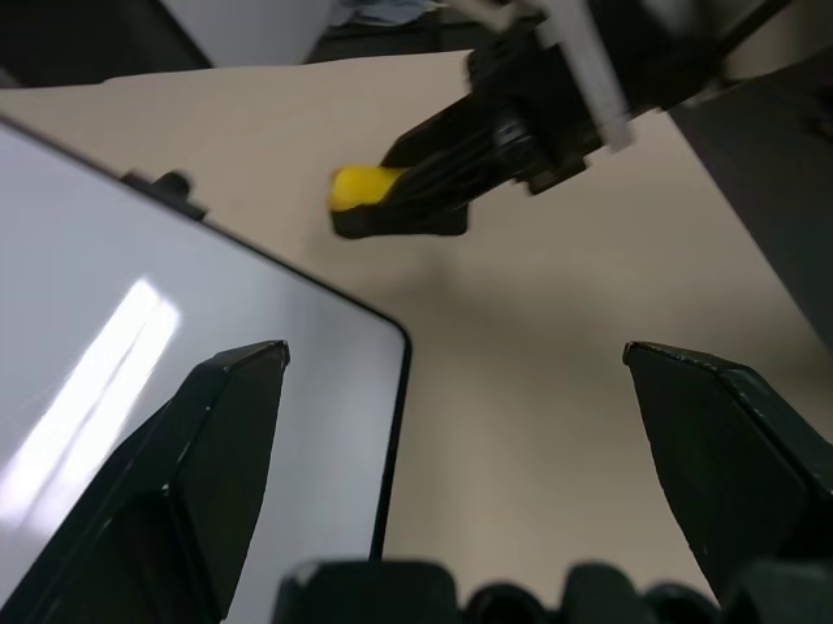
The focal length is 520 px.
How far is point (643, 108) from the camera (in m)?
0.188
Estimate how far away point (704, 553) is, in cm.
7.7
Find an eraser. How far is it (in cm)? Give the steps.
Location: (358, 186)
Opposite edges: (329, 189), (391, 189)
Apparent span = 391 - 329 = 62 px
Physical span ≈ 2.8 cm
Distance from the camera = focal length × physical span / apparent span = 520 × 2.8 / 62 = 23.5 cm
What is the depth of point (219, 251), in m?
0.217
